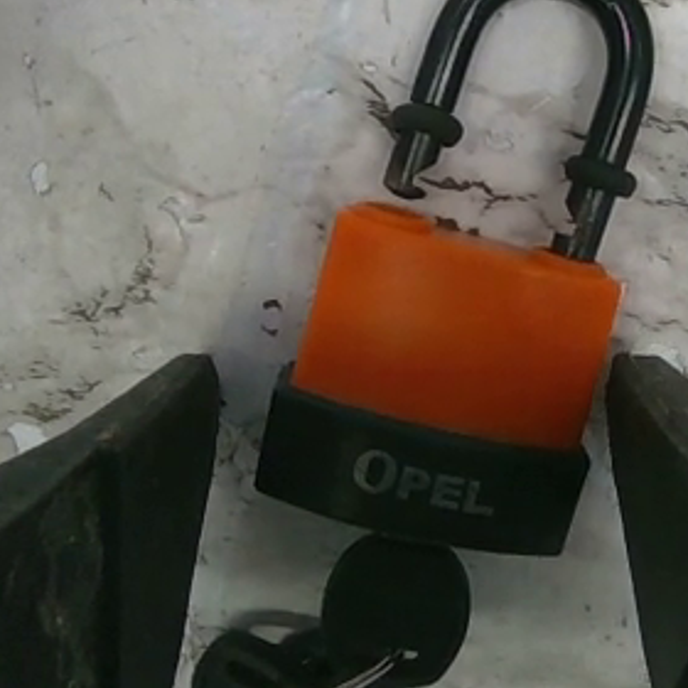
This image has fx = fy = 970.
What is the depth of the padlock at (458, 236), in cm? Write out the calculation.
Physical span ≈ 3.7 cm
Endpoints: (343, 214), (600, 265)
Span in pixels = sqrt((600 - 343)^2 + (265 - 214)^2) = 262 px
Depth = focal length * physical span / span in pixels = 970 * 3.7 / 262 = 13.7 cm
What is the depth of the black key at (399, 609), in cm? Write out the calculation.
Physical span ≈ 2.2 cm
Endpoints: (325, 591), (466, 626)
Span in pixels = sqrt((466 - 325)^2 + (626 - 591)^2) = 145 px
Depth = focal length * physical span / span in pixels = 970 * 2.2 / 145 = 14.7 cm
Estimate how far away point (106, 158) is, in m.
0.145
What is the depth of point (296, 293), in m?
0.150
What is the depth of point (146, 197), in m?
0.147
